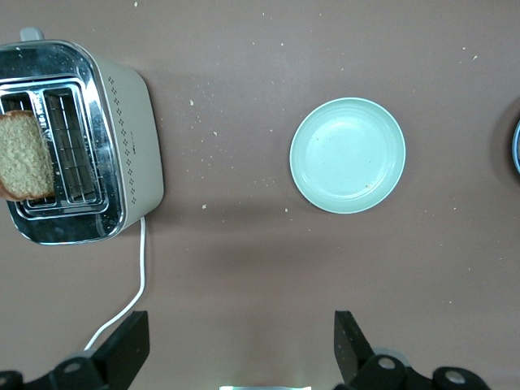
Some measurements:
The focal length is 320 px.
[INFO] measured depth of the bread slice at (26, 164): 38 centimetres
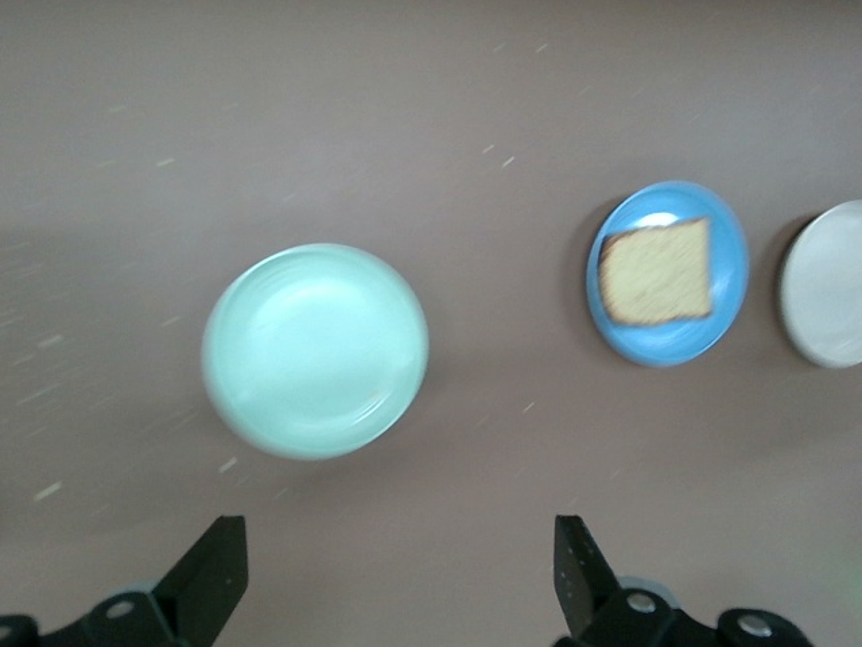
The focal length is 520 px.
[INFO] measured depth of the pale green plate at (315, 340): 51 centimetres
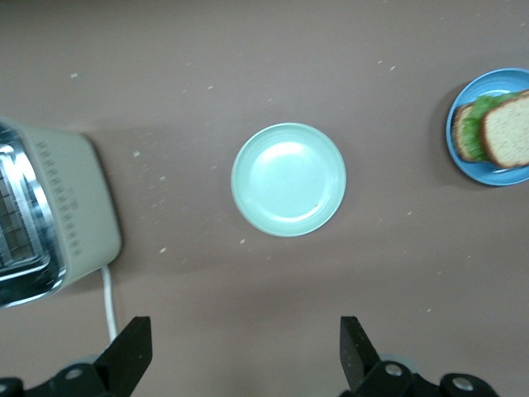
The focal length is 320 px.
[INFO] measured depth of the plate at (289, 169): 58 centimetres
